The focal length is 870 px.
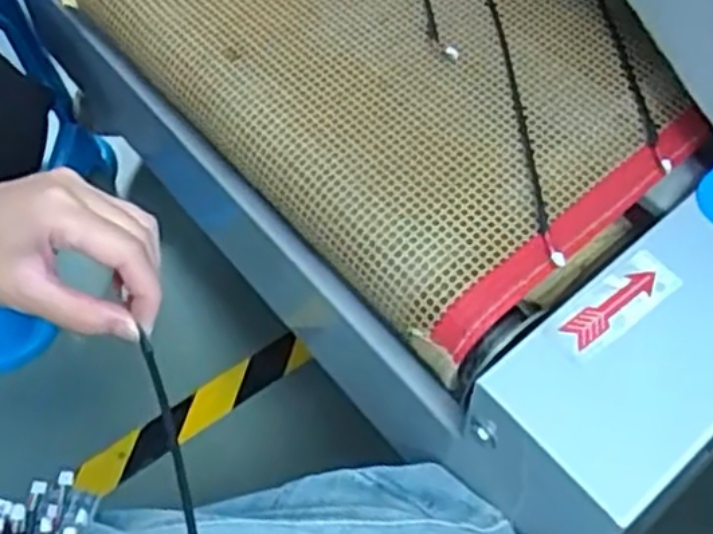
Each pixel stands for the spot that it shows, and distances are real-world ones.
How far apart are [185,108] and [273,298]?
0.15 meters

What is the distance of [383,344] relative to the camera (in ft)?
1.64

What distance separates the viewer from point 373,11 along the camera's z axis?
550 mm

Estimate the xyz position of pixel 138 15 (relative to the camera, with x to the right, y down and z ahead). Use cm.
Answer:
(-14.3, -16.6, 55.5)

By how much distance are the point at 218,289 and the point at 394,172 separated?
619mm

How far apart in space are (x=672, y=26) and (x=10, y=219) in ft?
1.47

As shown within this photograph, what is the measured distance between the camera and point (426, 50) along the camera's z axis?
523mm

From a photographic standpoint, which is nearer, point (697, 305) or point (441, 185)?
point (697, 305)

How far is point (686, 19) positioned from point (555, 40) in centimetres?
11.1

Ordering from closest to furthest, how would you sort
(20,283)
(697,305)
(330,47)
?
(20,283) < (697,305) < (330,47)

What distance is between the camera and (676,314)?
1.379 feet

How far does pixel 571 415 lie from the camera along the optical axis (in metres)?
0.40

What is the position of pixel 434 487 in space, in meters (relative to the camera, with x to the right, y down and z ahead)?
(0.043, 0.118, 0.494)

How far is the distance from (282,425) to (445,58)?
0.62 m

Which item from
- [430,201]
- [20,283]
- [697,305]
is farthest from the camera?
[430,201]

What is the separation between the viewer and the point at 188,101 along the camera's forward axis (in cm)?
52.9

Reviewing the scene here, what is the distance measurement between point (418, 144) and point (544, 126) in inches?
2.98

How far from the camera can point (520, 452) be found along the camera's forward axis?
1.586 ft

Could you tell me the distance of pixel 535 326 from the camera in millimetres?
418

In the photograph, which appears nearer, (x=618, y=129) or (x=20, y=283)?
(x=20, y=283)

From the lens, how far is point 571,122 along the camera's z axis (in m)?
0.50

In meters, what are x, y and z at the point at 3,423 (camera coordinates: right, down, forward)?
(-0.415, 0.179, 1.054)

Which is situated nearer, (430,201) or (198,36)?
(430,201)
